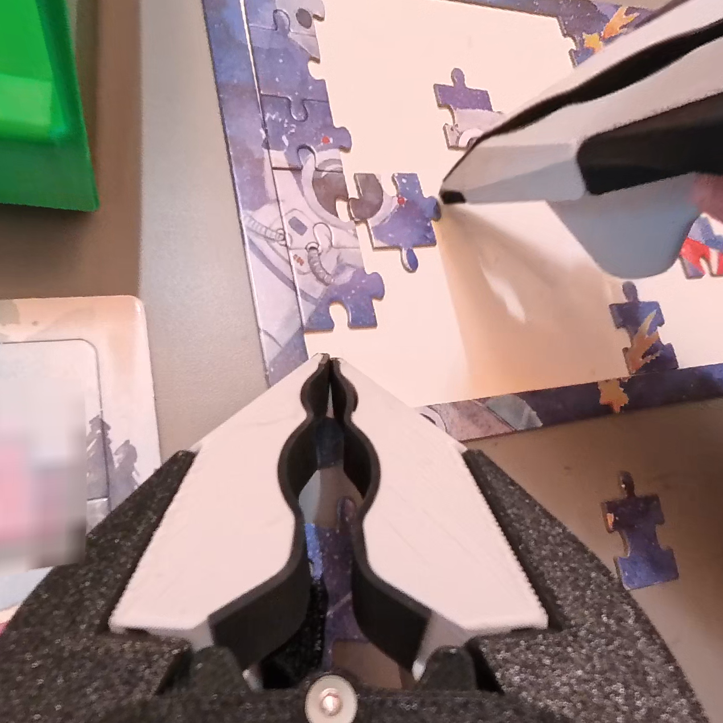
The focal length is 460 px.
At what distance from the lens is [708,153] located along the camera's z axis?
10.4 cm

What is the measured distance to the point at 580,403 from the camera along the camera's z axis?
186 millimetres

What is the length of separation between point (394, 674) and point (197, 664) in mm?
99

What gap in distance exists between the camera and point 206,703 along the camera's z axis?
0.05 meters

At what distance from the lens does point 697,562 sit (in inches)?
7.06

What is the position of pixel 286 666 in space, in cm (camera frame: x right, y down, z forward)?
(-2.2, 8.6, 12.0)

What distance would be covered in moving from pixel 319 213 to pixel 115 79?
0.08m

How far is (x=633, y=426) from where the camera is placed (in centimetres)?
19.1

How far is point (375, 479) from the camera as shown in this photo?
93mm

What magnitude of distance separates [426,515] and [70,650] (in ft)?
0.18

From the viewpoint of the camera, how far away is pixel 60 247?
0.457 feet

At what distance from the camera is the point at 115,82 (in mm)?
164

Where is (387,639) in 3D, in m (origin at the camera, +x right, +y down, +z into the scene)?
(0.004, 0.045, 0.071)

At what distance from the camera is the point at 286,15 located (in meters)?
0.20

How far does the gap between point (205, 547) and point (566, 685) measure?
2.14 inches

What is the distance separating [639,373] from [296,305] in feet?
0.48

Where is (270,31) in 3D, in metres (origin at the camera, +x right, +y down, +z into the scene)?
(-0.037, -0.128, 0.193)
